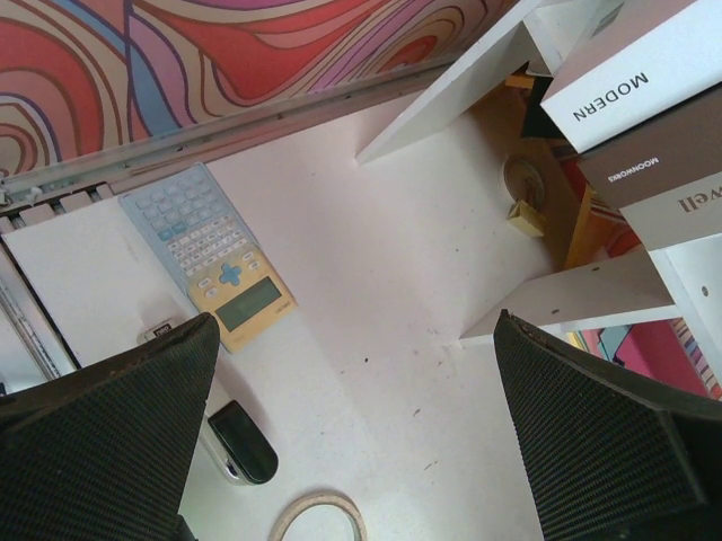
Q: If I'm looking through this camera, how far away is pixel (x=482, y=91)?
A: 19.6 inches.
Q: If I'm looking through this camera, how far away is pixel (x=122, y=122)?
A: 15.6 inches.
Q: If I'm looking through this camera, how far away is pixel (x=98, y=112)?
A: 14.4 inches.
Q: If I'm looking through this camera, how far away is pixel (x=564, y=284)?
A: 19.7 inches.
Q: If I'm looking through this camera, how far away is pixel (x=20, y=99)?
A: 12.1 inches.
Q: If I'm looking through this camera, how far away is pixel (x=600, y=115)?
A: 10.3 inches.
